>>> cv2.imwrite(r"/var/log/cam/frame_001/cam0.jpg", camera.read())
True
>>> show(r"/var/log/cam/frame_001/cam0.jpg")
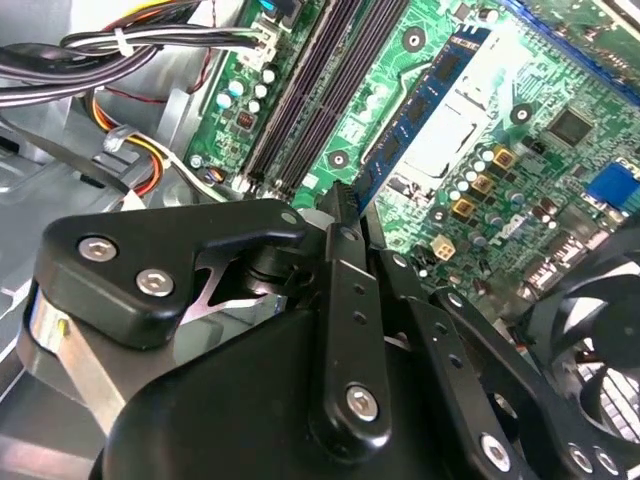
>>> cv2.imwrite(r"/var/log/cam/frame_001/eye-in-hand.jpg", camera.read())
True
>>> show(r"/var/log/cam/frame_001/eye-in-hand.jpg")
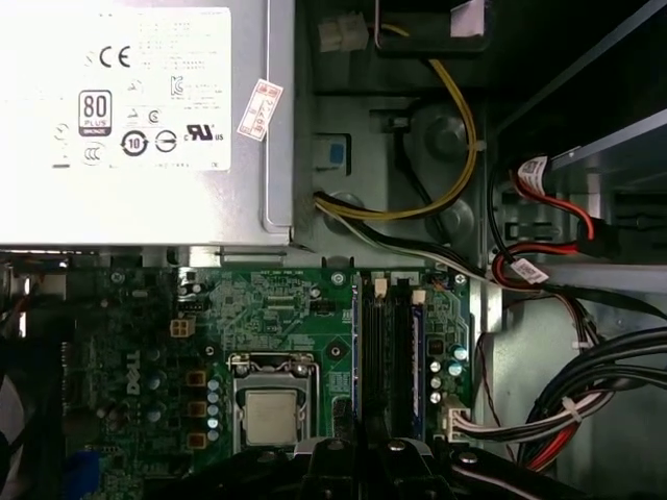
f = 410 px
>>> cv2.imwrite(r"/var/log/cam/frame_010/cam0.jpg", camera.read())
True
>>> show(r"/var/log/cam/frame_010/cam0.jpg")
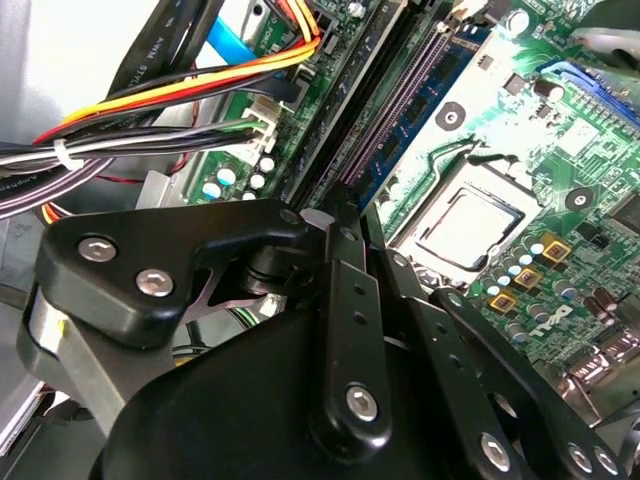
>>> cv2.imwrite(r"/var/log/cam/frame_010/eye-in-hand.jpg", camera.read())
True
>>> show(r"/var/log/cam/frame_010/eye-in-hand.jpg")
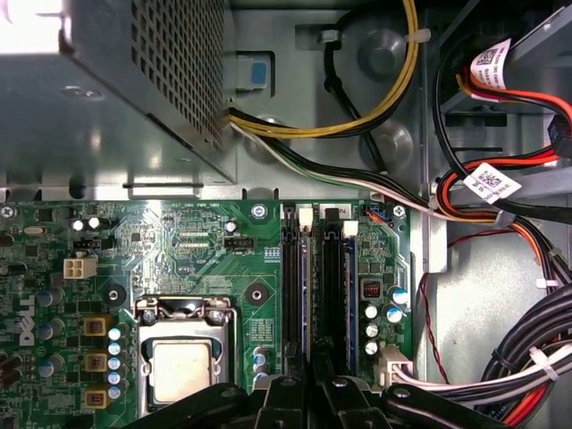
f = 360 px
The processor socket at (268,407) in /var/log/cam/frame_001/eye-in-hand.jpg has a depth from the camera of 23.9 cm.
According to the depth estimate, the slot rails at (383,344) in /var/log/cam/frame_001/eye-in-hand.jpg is 24.0 cm from the camera.
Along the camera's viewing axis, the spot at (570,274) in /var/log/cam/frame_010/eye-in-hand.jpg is 13.9 cm out.
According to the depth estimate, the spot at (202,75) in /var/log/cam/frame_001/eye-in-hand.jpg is 10.5 cm from the camera.
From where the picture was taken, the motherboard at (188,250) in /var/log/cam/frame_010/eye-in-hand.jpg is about 18.5 cm away.
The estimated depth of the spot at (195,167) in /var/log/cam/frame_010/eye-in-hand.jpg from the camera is 13.6 cm.
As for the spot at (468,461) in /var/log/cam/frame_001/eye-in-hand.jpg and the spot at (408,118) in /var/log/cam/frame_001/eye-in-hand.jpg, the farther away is the spot at (408,118) in /var/log/cam/frame_001/eye-in-hand.jpg.
